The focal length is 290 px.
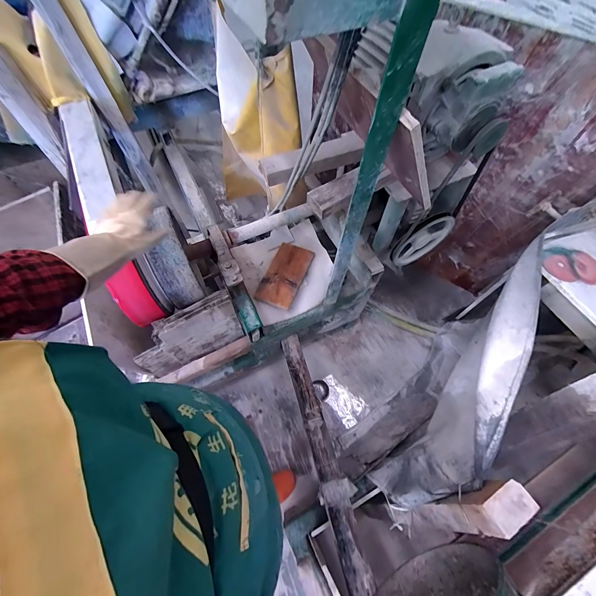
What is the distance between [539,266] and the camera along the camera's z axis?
66.8 cm

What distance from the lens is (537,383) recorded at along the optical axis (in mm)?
1065

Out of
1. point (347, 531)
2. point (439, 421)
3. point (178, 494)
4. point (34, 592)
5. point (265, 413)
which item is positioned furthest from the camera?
point (265, 413)

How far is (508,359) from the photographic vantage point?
0.636m

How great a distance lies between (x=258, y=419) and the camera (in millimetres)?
1142

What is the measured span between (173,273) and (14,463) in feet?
1.750

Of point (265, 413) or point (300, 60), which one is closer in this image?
point (300, 60)

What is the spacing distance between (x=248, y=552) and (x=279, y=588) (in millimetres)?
900

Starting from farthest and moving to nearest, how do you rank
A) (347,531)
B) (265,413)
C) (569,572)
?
(265,413) → (347,531) → (569,572)

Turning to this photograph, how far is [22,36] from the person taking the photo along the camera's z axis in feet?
2.106

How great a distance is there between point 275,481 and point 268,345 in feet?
1.644

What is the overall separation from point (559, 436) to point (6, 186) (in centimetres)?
199.1

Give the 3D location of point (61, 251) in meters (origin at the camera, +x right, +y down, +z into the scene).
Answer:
(-0.333, -0.066, 0.412)

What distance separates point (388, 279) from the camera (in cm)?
139.2

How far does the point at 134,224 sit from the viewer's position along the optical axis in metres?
0.531

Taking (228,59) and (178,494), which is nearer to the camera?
(178,494)

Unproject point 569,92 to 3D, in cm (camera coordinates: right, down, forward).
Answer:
(63.4, -47.9, 68.3)

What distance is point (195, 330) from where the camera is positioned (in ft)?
2.571

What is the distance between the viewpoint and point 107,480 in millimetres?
184

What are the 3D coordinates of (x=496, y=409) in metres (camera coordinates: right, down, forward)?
(0.392, 0.220, 0.578)

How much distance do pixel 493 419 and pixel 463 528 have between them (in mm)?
199

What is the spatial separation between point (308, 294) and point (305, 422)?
0.388 metres
